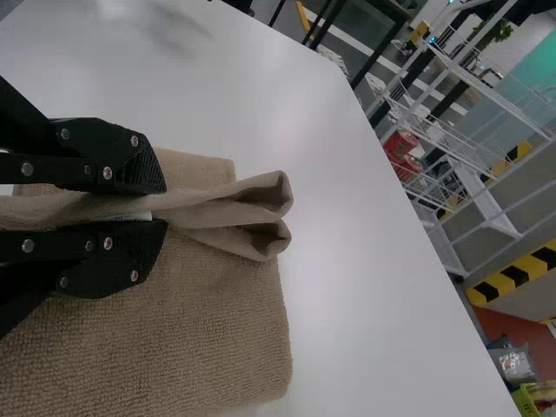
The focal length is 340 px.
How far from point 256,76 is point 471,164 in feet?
4.45

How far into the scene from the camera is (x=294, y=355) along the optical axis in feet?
0.93

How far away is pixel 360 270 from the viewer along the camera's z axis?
15.69 inches

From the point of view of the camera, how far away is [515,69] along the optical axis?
7.564 ft

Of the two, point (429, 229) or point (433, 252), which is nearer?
point (433, 252)

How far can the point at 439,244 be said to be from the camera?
6.954ft

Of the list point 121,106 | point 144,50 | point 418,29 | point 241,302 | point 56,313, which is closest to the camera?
point 56,313

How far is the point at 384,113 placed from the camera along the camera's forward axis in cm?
222.9

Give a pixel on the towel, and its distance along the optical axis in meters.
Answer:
[226,330], 0.236 meters

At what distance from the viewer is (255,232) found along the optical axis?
0.937 feet

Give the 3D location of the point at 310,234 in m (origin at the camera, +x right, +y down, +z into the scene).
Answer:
(0.033, 0.033, 0.396)

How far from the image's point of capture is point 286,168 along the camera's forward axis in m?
0.46

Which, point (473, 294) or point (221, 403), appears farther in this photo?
point (473, 294)

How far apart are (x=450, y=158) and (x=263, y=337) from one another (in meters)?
2.15

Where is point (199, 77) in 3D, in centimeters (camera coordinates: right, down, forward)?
(-12.1, -19.0, 50.1)

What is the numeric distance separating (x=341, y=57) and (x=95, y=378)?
4777 mm

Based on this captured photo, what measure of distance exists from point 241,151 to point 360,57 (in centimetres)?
505.8

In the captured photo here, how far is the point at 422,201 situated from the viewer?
7.440 ft
